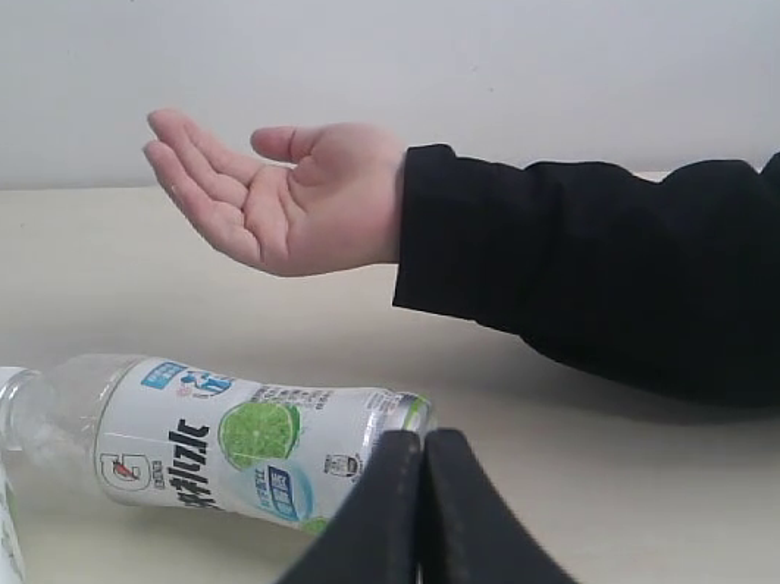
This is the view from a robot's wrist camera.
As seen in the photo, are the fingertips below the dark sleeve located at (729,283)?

yes

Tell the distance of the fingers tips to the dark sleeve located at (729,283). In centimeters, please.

25.9cm

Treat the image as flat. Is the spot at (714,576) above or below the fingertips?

below

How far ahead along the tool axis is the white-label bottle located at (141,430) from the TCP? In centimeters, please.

16.9cm

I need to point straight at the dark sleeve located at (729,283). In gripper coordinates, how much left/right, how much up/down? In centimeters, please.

right by 14.4cm; down by 4.5cm

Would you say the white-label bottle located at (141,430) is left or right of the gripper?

left

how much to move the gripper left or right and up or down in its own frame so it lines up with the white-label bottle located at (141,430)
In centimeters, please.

left by 11.8cm; down by 9.5cm

